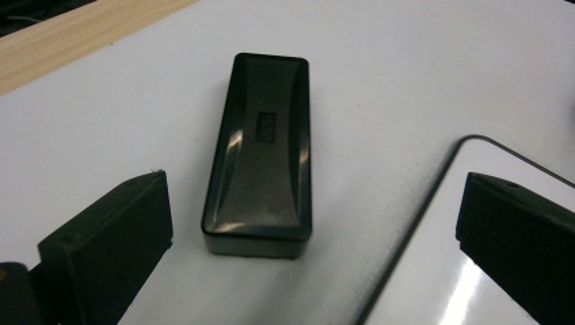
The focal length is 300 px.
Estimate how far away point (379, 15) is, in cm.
28.3
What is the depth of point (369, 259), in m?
0.154
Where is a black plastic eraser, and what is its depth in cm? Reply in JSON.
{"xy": [256, 220], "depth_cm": 13.1}
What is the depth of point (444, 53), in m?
0.261
